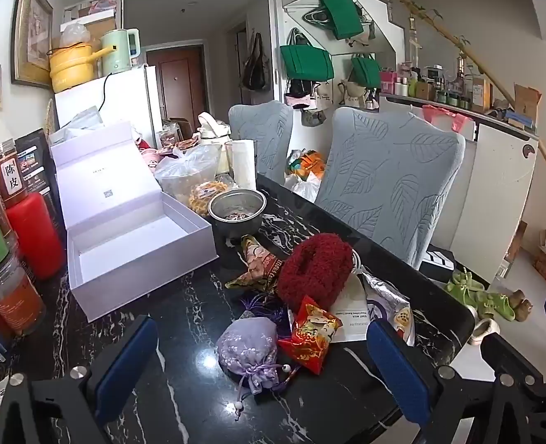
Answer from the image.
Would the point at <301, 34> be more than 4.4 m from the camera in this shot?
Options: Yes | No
No
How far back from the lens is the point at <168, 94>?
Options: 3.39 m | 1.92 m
3.39 m
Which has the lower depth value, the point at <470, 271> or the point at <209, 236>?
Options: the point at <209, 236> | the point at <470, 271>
the point at <209, 236>
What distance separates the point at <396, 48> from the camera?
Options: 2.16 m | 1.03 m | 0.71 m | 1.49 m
1.49 m
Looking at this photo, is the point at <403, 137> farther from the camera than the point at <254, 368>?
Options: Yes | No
Yes
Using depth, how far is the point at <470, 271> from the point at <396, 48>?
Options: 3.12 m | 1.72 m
1.72 m
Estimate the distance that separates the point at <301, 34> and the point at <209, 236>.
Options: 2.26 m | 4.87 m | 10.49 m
2.26 m
